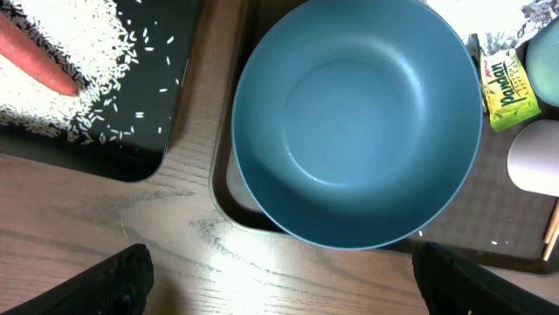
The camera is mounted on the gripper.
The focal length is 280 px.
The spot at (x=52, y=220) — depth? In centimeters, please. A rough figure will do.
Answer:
26 cm.
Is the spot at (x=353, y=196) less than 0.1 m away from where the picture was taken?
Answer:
No.
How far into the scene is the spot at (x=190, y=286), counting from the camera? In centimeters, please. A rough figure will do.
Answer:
28 cm.
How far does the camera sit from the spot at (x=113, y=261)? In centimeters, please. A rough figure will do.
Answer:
8 cm.
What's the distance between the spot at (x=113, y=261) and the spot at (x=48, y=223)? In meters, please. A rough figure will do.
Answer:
0.24 m.
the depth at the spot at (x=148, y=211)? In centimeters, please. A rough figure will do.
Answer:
26 cm.
